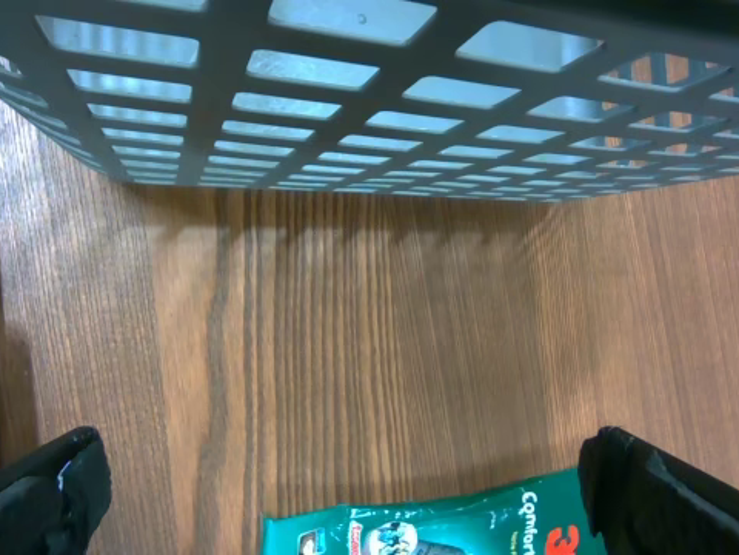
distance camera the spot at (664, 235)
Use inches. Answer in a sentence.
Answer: From where the picture was taken, the spot at (664, 235) is about 17.8 in away.
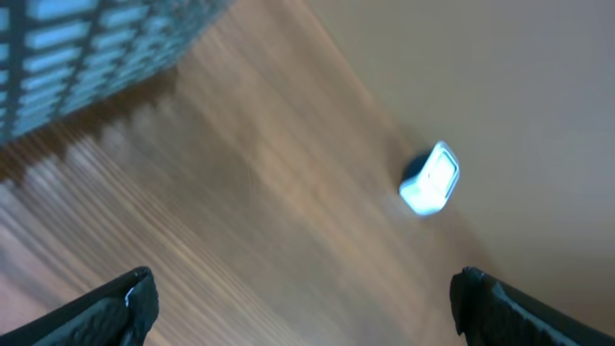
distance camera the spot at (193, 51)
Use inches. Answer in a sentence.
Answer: From where the picture was taken, the spot at (193, 51) is about 16.5 in away.
